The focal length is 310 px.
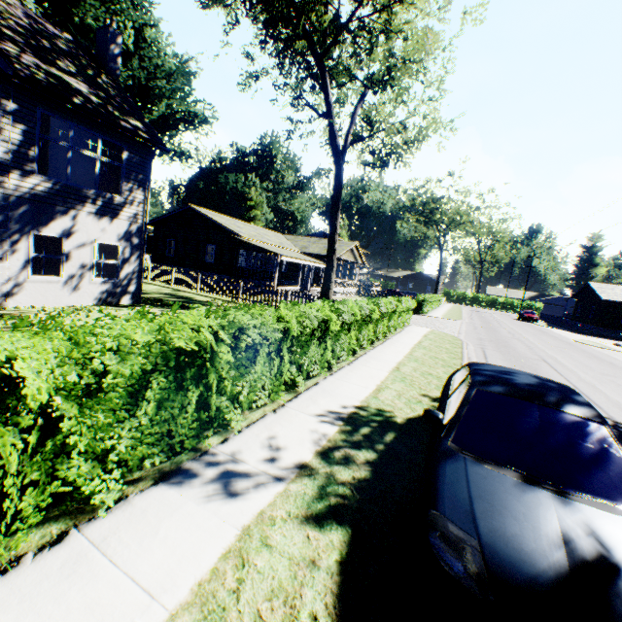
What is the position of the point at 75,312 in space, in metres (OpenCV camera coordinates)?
(-8.08, 0.05, 10.66)

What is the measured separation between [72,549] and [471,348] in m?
16.6

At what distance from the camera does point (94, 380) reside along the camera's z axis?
275 centimetres

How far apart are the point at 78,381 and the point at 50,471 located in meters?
0.82

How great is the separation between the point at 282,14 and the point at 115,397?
20.1 metres

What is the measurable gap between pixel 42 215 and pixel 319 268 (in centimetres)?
3365

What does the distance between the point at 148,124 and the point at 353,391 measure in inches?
571

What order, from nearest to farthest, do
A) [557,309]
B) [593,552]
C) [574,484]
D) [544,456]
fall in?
[593,552] < [574,484] < [544,456] < [557,309]

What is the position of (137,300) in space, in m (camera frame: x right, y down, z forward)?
(-7.79, -0.46, 13.96)

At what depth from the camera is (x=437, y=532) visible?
7.96ft

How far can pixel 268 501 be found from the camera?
3414mm

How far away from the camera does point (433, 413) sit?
3.60 m

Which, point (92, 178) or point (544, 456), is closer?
point (544, 456)

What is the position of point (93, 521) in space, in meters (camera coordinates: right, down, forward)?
(-1.99, 1.92, 2.84)

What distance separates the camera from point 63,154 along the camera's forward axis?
15.8 m

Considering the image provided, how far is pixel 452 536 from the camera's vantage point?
7.68 feet

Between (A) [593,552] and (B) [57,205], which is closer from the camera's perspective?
(A) [593,552]

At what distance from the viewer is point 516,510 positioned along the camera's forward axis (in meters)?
2.45

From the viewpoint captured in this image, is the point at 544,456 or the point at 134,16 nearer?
the point at 544,456

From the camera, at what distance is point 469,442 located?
10.4ft

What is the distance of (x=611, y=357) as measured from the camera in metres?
20.2

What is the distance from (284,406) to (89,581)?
3.62 meters

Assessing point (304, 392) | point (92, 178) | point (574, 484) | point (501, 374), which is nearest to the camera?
point (574, 484)
